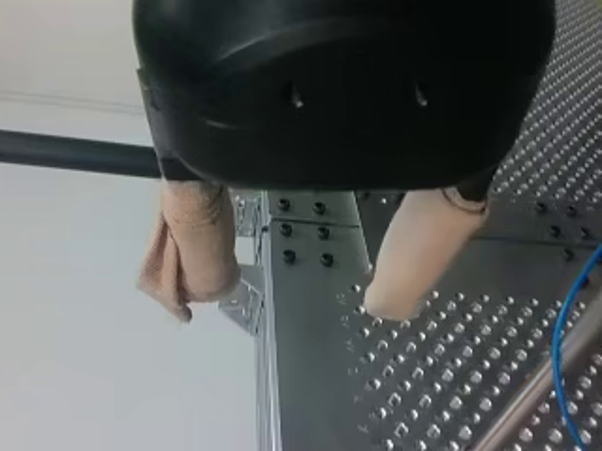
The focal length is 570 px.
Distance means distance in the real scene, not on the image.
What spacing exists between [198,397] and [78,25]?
1026 mm

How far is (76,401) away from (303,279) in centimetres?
82.1

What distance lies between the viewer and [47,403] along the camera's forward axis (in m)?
1.045

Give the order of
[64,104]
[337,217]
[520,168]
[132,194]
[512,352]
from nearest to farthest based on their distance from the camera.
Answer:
1. [512,352]
2. [337,217]
3. [520,168]
4. [132,194]
5. [64,104]

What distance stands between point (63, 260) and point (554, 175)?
1.084 meters

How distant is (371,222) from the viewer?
1.554 ft

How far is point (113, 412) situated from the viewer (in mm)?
1054

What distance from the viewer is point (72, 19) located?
1.493 m

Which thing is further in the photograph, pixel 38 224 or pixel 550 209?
pixel 38 224

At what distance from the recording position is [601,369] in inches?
16.05

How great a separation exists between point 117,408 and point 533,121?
86.3cm

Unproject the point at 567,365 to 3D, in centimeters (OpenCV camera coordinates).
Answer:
(11.9, 6.3, 25.9)

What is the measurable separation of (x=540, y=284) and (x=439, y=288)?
8.9 cm

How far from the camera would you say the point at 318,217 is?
473mm

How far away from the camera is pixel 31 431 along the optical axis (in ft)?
3.275

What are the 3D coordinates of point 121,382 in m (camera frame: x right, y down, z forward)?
(-0.353, 0.308, 1.103)

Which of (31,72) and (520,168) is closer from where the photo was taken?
(520,168)

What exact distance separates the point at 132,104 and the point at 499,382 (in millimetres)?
1506

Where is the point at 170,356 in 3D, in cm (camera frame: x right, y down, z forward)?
(-27.1, 27.1, 116.7)

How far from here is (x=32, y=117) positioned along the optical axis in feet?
5.166

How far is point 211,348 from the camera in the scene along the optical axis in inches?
47.19

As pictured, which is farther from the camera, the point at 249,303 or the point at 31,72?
the point at 31,72

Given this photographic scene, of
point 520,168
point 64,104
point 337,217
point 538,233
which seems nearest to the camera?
point 337,217
